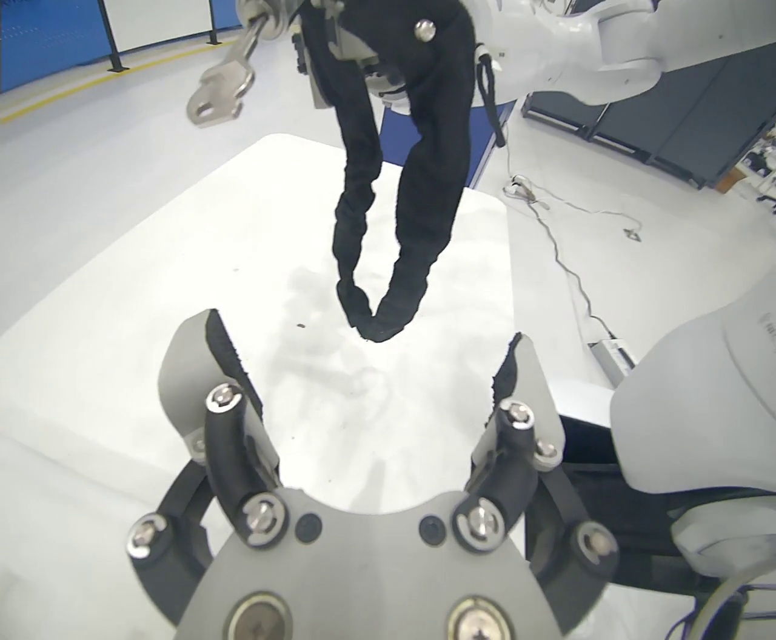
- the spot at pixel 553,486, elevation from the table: 22.6 cm.
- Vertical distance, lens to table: 30.4 cm.
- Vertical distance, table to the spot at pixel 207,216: 0.0 cm.
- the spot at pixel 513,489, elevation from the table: 23.4 cm.
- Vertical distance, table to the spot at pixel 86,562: 4.0 cm.
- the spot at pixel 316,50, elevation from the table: 27.6 cm.
